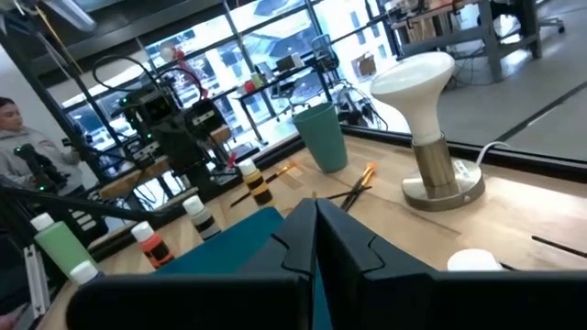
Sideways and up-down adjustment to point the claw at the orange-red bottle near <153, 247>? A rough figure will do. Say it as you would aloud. Left nine inches, down nine inches.
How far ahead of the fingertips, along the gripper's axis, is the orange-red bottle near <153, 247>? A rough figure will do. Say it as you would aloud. Twelve inches.
